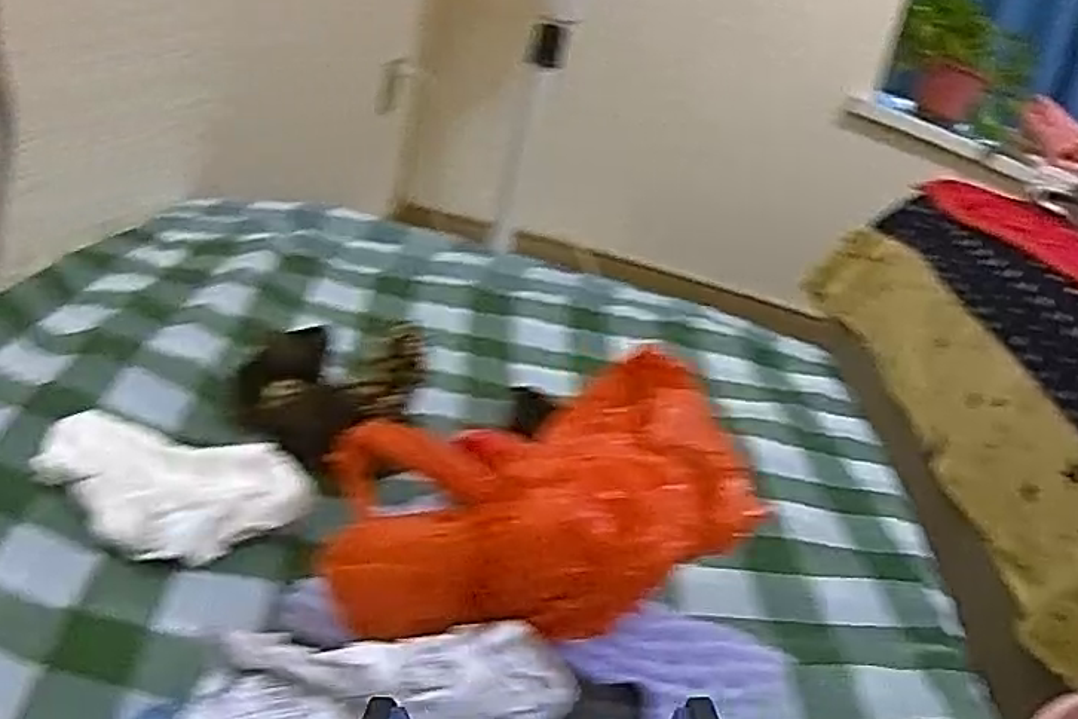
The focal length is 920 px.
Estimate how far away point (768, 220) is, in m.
1.604
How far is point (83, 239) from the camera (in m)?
0.476
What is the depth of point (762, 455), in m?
0.460
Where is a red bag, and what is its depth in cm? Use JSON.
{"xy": [563, 526], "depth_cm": 21.8}
